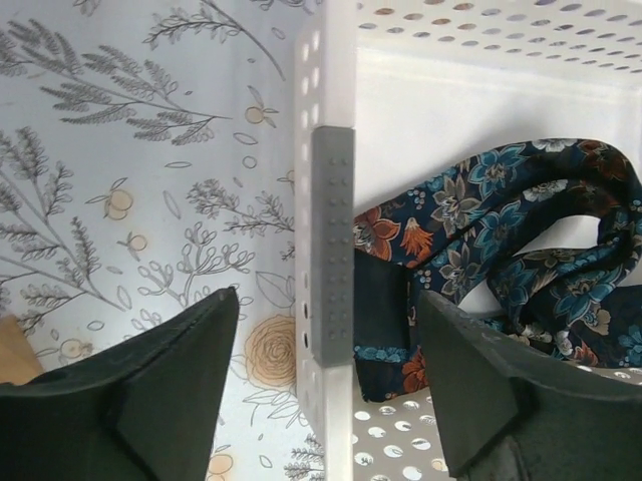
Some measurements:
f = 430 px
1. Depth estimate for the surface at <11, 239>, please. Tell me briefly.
It's 18 centimeters away.
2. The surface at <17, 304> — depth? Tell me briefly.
It's about 18 centimeters away.
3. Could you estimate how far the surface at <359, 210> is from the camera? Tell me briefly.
About 23 centimeters.
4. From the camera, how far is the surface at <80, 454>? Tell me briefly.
Around 6 centimeters.
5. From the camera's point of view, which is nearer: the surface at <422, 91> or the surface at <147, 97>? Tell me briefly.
the surface at <147, 97>
